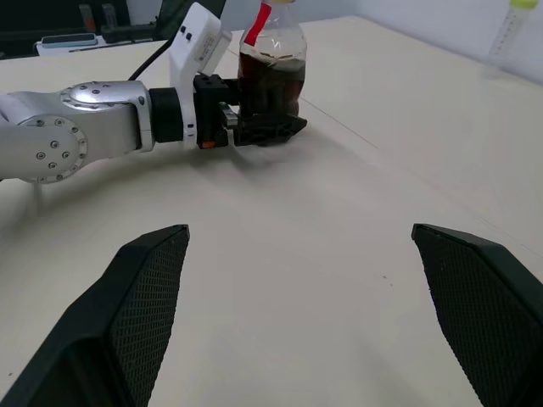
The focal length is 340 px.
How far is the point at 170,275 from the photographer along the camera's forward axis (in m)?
0.09

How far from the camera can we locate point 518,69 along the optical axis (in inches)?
21.51

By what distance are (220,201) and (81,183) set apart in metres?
0.12

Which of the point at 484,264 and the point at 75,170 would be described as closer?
the point at 484,264

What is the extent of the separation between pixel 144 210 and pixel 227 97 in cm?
12.4

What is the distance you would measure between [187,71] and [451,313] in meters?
0.26

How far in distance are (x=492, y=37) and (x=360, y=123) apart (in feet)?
1.18

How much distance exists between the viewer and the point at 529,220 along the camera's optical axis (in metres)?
0.29

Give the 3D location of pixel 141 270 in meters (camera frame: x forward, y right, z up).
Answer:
(0.069, -0.026, -0.014)

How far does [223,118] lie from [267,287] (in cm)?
15.2

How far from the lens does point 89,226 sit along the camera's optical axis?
25.9cm

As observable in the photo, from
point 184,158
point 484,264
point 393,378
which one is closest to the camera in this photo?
point 484,264

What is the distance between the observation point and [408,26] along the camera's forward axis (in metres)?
0.69

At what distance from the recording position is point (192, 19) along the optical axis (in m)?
0.27

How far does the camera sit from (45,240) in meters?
0.25

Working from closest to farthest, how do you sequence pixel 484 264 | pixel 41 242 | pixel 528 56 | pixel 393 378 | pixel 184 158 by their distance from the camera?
pixel 484 264
pixel 393 378
pixel 41 242
pixel 184 158
pixel 528 56

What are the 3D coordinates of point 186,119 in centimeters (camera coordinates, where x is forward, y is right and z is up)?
(28.6, -7.0, 7.2)

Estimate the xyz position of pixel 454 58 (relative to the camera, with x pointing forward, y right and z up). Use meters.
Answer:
(0.600, 0.337, 0.262)

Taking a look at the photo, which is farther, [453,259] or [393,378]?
[393,378]

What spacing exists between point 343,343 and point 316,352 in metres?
0.02

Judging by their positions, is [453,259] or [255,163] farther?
[255,163]

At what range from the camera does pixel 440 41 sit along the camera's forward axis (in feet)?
2.09

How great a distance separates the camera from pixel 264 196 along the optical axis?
0.972 feet
